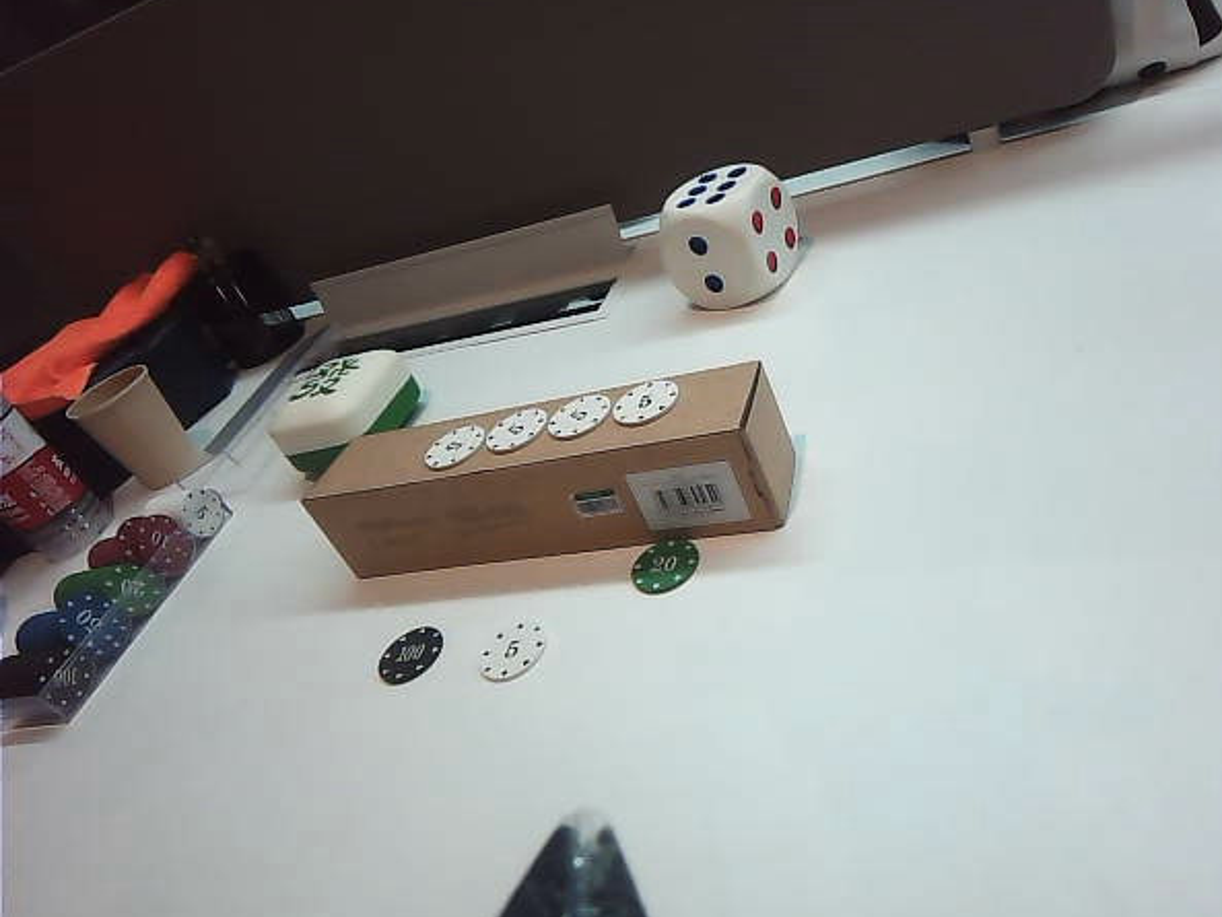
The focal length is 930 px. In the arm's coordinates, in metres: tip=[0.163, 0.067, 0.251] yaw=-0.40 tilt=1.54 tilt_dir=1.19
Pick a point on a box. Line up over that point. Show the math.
Box: at (557, 479)
Where the gripper would land: below the image
Gap right in the image: about -0.134 m
Gap up in the image: about 0.365 m
Image right, in the arm's axes = (cos(yaw), sin(yaw)) = (cos(-0.40), sin(-0.40)) = (0.921, -0.389)
Image up, in the arm's axes = (-sin(yaw), cos(yaw)) = (0.389, 0.921)
Move = gap right * image right + gap up * image up = -0.134 * (0.921, -0.389) + 0.365 * (0.389, 0.921) = (0.019, 0.388) m
Goal = tip + move = (0.163, 0.067) + (0.019, 0.388) = (0.182, 0.455) m
Length of the move = sqrt(0.019^2 + 0.388^2) = 0.388 m
Lined up before the move (within 0.02 m)? 0.388 >= 0.02, so no
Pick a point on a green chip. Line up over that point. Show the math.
Green chip: at (662, 567)
Where the gripper would land: below the image
Gap right in the image: about -0.091 m
Gap up in the image: about 0.332 m
Image right, in the arm's axes = (cos(yaw), sin(yaw)) = (cos(-0.40), sin(-0.40)) = (0.921, -0.389)
Image up, in the arm's axes = (-sin(yaw), cos(yaw)) = (0.389, 0.921)
Move = gap right * image right + gap up * image up = -0.091 * (0.921, -0.389) + 0.332 * (0.389, 0.921) = (0.045, 0.341) m
Goal = tip + move = (0.163, 0.067) + (0.045, 0.341) = (0.208, 0.408) m
Length of the move = sqrt(0.045^2 + 0.341^2) = 0.344 m
Lined up before the move (within 0.02 m)? 0.344 >= 0.02, so no
